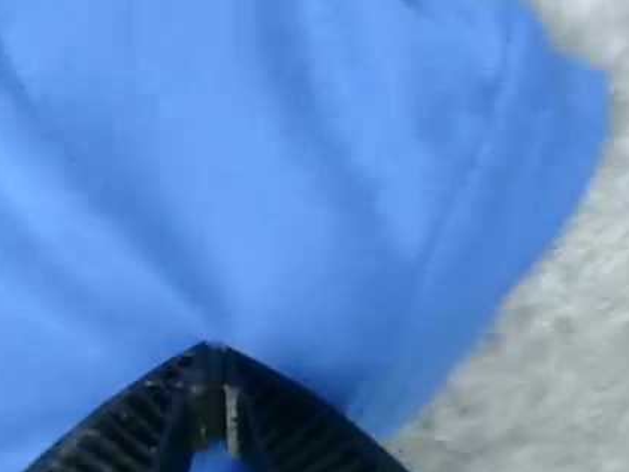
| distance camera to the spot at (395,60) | 10.3 centimetres. |
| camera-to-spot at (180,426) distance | 10.5 centimetres. |
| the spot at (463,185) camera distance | 11.0 centimetres. |
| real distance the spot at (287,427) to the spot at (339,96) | 5.1 centimetres. |
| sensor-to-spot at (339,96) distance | 10.3 centimetres. |
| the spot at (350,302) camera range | 11.3 centimetres. |
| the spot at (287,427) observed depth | 10.3 centimetres. |
